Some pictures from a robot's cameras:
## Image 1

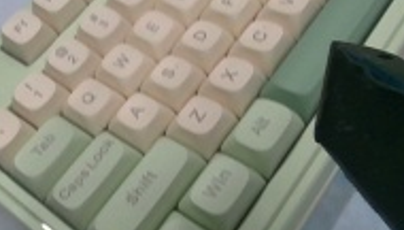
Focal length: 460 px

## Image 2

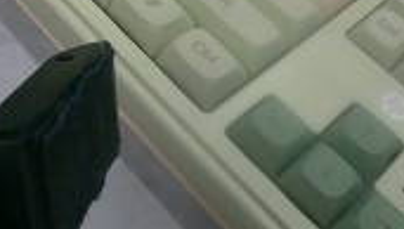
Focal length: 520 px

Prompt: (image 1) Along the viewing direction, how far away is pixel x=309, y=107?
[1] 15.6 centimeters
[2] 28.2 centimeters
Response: [1]

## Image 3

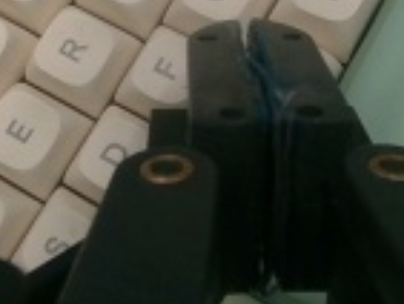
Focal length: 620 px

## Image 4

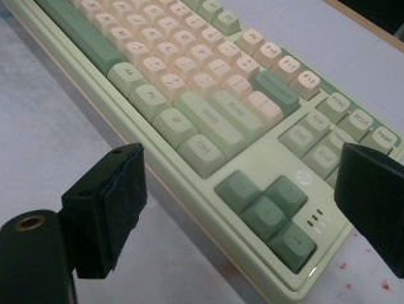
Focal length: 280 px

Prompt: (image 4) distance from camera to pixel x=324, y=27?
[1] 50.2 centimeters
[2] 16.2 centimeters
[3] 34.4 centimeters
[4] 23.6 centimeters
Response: [3]

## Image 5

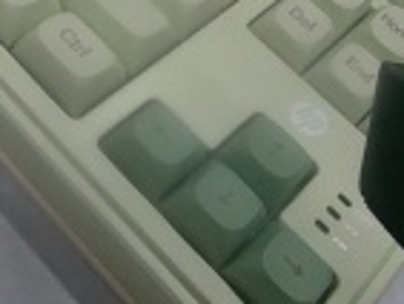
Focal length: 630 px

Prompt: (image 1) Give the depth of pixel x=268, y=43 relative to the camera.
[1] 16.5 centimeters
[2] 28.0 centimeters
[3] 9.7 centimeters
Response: [1]

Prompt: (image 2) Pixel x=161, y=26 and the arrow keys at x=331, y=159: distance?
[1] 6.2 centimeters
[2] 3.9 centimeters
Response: [1]

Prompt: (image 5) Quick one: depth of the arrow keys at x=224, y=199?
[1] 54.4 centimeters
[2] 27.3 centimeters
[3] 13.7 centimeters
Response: [3]

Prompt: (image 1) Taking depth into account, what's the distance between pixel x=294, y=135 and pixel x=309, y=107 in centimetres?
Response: 1.1 centimeters.

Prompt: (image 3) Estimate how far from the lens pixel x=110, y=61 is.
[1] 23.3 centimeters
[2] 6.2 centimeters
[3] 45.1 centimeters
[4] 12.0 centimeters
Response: [4]

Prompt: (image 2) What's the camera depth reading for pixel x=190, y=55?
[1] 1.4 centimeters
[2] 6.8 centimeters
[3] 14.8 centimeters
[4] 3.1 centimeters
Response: [3]

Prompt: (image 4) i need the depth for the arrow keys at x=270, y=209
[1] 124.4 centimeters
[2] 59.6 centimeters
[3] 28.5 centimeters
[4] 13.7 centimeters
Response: [4]

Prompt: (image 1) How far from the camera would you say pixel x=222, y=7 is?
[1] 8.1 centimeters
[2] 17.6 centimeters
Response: [2]

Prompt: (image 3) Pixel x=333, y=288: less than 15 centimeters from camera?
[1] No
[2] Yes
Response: [2]

